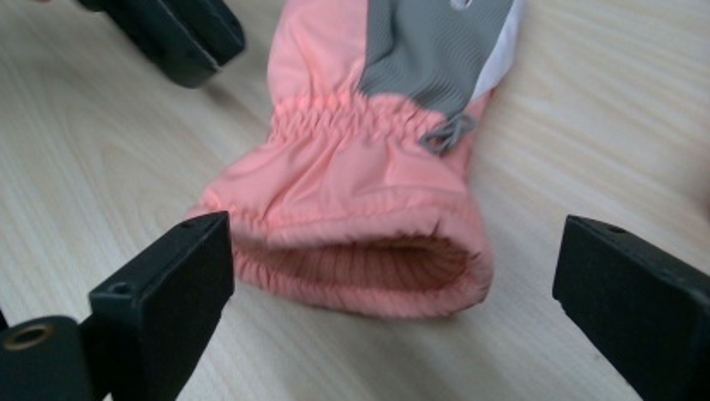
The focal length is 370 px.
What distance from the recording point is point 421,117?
12.4cm

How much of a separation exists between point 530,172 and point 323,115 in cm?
9.7

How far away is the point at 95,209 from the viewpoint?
17.2cm

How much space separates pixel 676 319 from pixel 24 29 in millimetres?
348

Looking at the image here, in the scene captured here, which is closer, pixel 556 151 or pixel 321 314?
pixel 321 314

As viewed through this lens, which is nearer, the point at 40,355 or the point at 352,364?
the point at 40,355

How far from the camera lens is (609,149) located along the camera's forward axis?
0.162 meters

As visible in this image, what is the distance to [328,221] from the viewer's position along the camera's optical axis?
3.65 inches

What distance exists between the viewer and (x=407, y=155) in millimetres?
108

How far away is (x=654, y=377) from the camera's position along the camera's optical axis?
6.5 centimetres

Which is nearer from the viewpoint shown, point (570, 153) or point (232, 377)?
point (232, 377)

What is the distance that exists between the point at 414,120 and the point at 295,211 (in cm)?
5.1

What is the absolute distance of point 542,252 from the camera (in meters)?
0.144

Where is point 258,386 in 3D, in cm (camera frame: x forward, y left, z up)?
(13.1, 3.4, -6.6)

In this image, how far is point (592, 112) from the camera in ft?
0.563

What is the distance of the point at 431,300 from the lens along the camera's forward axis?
0.115 meters

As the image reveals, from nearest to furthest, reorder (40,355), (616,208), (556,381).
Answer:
(40,355)
(556,381)
(616,208)

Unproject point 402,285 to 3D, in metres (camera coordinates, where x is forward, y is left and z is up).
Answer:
(0.119, -0.015, -0.027)

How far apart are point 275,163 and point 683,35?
22.0cm

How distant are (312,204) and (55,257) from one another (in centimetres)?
13.9

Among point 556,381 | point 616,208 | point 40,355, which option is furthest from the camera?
point 616,208

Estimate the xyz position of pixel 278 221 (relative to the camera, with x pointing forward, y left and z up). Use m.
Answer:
(0.096, 0.020, -0.006)

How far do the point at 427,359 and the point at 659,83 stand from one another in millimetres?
170
